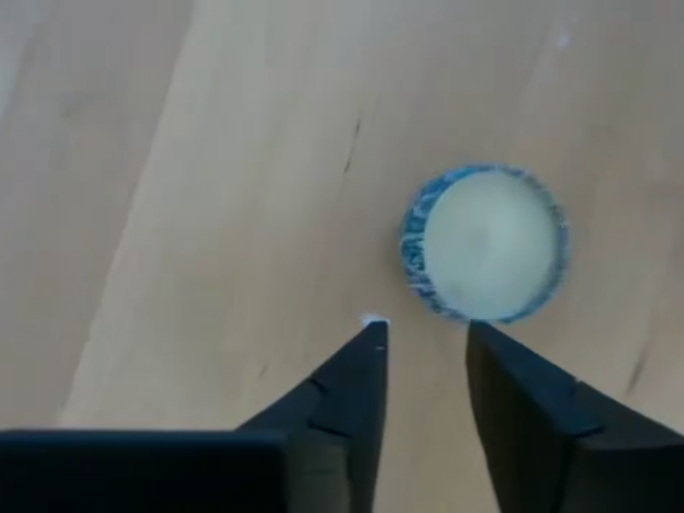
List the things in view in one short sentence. A round object with a blue-patterned rim and a pale centre sits on a wooden surface, with two dark gripper fingers in front.
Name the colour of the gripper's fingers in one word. Black
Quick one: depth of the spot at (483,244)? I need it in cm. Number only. 16.7
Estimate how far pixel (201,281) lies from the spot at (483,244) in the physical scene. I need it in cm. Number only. 11.0
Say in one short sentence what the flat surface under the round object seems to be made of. It seems to be made of light-coloured wood.
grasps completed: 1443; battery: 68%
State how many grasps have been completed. 1443 grasps
